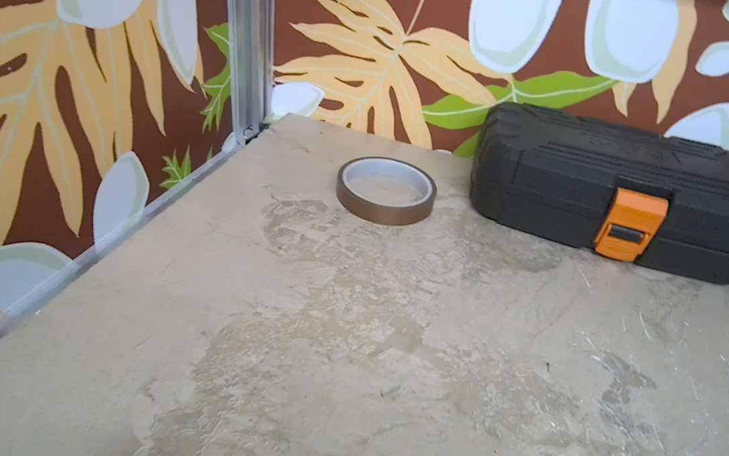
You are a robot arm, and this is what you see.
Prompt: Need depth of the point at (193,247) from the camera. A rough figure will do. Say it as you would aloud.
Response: thirty-three centimetres

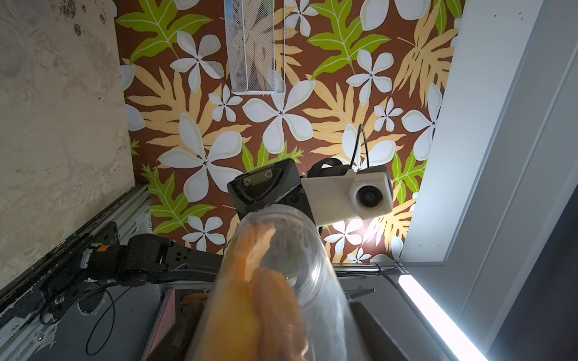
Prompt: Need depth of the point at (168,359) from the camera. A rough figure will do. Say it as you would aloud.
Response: six centimetres

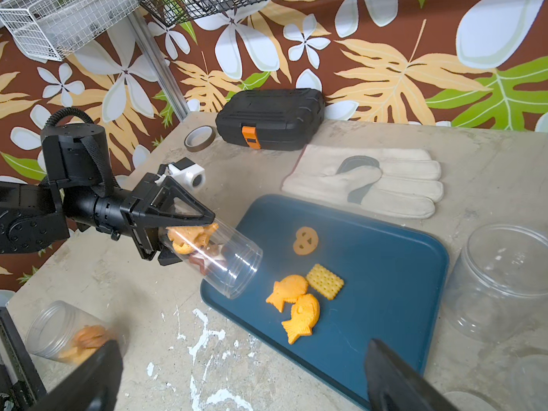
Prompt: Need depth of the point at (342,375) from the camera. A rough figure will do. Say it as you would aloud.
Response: thirty-two centimetres

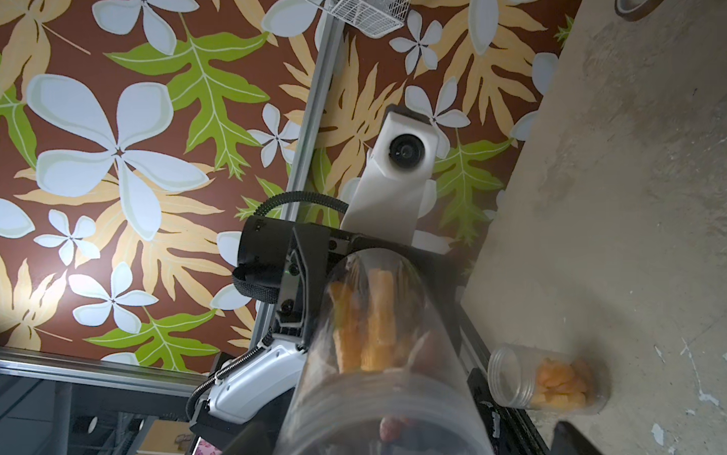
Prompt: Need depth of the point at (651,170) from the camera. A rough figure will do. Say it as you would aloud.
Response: thirty-seven centimetres

